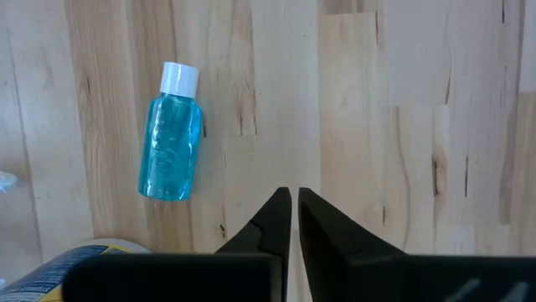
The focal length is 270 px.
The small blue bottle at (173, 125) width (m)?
Around 0.035 meters.
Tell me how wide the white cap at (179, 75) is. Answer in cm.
Around 2.2 centimeters.
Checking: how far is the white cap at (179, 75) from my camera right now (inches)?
Around 6.7 inches.
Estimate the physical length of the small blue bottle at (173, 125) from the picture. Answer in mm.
Around 90 millimeters.
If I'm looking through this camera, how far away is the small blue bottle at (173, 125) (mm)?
Around 177 millimeters.
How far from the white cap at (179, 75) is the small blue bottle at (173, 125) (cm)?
Around 3.2 centimeters.
